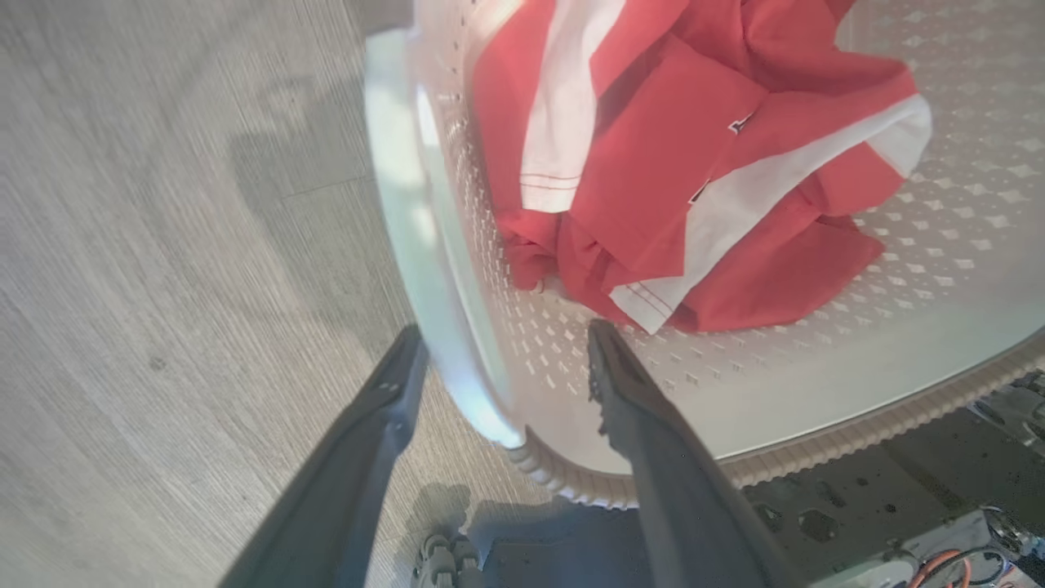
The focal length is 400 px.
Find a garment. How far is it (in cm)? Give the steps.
Location: (760, 129)
Endpoints: (487, 166), (913, 166)
Size in the image = 913 - 487 = 426 px
True size: about 19.1 cm
Depth = focal length * true size / size in the image = 400 * 19.1 / 426 = 17.9 cm
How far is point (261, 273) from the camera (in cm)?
24.9
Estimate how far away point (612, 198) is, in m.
0.20
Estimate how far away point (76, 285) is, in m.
0.23
